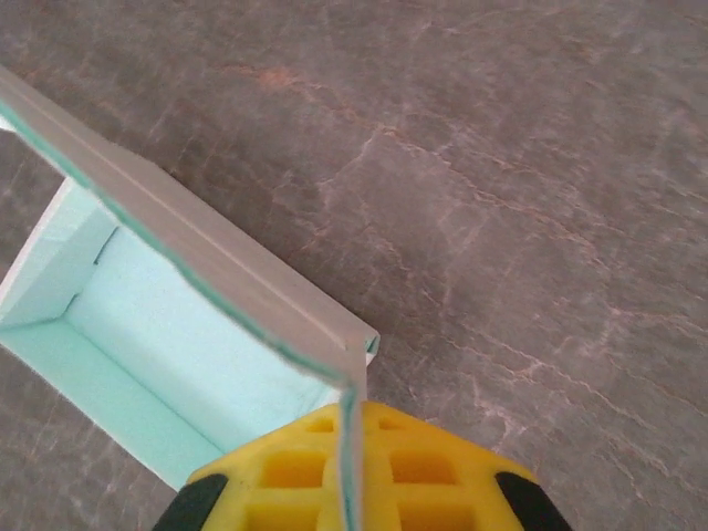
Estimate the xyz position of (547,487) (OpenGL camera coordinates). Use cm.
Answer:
(9.1, -10.9, -20.7)

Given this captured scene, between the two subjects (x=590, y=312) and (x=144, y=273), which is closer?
(x=590, y=312)

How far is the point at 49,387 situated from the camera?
23.8 cm

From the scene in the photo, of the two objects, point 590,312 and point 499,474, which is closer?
point 499,474

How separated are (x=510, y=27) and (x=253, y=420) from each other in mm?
236

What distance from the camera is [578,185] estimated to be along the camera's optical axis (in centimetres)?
20.8

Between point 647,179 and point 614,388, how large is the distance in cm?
10.1

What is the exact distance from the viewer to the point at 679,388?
0.201m

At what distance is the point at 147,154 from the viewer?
23.4 cm

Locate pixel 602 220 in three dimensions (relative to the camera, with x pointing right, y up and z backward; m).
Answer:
(0.117, 0.020, -0.206)

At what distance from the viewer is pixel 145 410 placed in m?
0.215

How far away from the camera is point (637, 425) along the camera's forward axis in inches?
7.98

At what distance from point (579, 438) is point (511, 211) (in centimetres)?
11.4

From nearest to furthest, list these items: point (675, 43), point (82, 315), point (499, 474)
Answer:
point (499, 474) → point (675, 43) → point (82, 315)

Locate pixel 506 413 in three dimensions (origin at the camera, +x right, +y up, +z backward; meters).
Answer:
(0.072, -0.074, -0.210)

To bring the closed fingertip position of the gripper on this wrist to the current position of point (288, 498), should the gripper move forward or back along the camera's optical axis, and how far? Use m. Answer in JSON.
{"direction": "back", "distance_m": 0.035}

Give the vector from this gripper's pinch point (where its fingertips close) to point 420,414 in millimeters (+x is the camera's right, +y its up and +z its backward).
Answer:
(31, -41, -121)

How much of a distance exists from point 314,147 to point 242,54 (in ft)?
0.212

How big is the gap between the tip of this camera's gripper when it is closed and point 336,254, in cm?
13.4

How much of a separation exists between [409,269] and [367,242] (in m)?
0.025

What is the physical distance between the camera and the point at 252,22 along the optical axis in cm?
22.9

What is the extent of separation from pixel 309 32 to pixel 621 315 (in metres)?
0.211

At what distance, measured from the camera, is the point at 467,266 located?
0.213 m

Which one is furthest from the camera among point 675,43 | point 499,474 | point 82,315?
point 82,315

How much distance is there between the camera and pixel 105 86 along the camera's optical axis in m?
0.238

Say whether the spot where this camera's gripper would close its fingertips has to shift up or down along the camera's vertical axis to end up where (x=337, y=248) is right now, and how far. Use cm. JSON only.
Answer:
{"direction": "up", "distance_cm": 4.2}

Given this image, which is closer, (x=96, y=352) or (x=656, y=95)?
(x=656, y=95)
